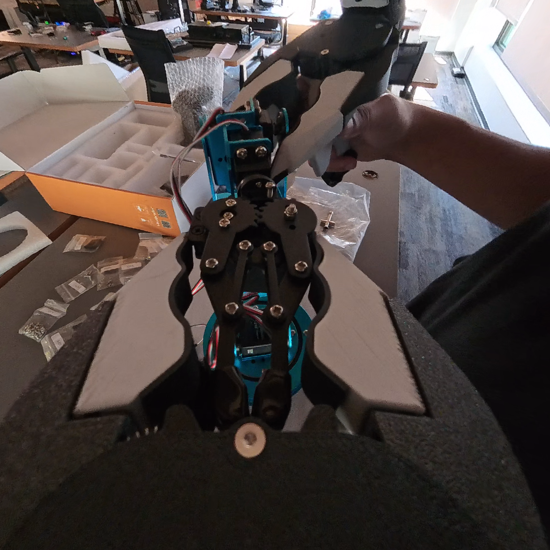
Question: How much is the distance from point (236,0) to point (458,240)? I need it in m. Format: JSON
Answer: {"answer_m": 3.89}

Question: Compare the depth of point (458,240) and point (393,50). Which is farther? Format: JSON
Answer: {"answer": "point (458,240)"}

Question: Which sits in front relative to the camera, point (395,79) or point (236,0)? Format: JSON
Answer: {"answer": "point (395,79)"}

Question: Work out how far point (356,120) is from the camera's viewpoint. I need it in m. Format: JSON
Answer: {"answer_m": 0.22}

